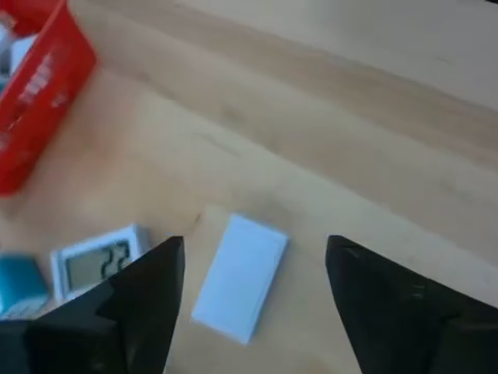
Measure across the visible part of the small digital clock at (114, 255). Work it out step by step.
True size: about 6.4 cm
Edge pixels: (53, 279), (148, 243)
Size in pixels = sqrt((148 - 53)^2 + (279 - 243)^2) = 102 px
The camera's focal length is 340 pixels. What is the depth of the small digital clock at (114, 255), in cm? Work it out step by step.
Distance from the camera = focal length * true size / size in pixels = 340 * 6.4 / 102 = 21.3 cm
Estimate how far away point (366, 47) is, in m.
0.209
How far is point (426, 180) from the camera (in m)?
0.186
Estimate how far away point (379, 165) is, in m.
0.193
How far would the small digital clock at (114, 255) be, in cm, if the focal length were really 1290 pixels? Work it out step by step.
Distance from the camera = focal length * true size / size in pixels = 1290 * 6.4 / 102 = 80.9 cm
